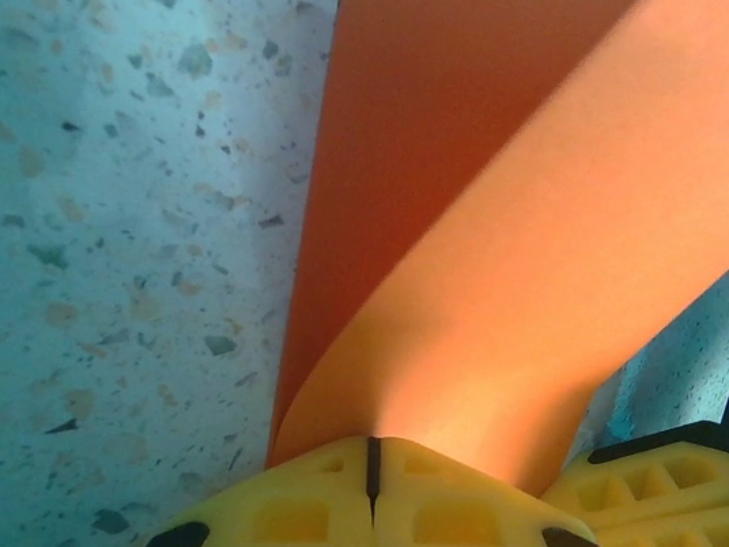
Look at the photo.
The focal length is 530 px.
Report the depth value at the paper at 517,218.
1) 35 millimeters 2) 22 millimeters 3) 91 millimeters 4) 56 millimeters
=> 3
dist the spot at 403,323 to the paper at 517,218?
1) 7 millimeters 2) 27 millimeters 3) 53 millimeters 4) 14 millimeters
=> 2
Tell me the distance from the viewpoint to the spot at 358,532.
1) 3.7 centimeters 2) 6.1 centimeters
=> 2
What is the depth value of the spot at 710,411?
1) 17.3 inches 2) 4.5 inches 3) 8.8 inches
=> 3
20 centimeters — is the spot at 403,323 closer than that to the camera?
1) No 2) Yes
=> 2
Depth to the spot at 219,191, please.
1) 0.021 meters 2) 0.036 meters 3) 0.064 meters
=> 3
